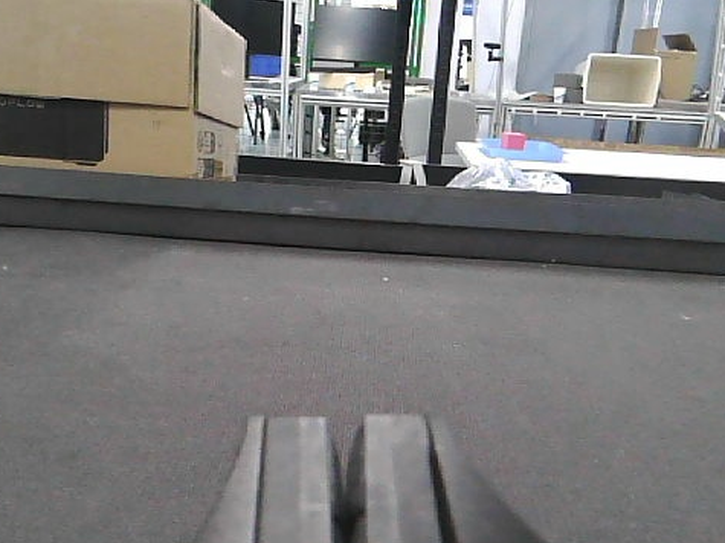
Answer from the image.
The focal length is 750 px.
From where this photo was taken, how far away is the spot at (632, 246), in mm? Approximately 920 millimeters.
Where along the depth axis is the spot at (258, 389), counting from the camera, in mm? The camera is 542 millimeters from the spot at (258, 389).
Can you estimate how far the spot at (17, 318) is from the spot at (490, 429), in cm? About 41.6 centimeters.
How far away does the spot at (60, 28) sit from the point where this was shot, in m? Close to 0.917 meters.
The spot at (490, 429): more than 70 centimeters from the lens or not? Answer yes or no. no
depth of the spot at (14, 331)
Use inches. Depth: 24.6 inches.
